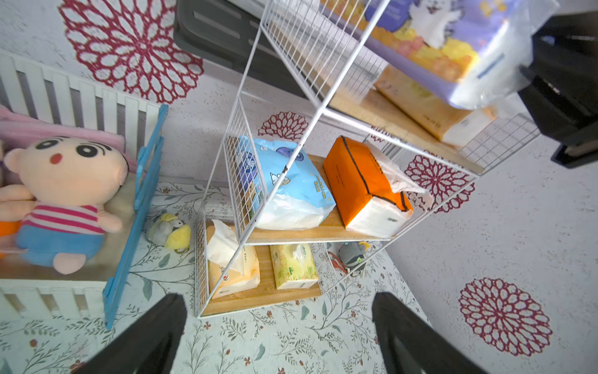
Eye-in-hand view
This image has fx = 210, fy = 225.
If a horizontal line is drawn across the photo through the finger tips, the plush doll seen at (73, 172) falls above it.
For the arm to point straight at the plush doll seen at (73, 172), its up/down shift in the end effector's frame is 0.021 m down.
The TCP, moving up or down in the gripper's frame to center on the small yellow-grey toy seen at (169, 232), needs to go 0.171 m down.
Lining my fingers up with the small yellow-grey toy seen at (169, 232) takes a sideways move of 0.222 m to the left.
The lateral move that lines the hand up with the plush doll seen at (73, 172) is 0.275 m to the left.
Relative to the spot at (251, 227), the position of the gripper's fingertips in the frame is lower.
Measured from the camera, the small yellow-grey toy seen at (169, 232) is 0.405 m away.
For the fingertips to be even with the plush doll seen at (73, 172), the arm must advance 0.189 m.
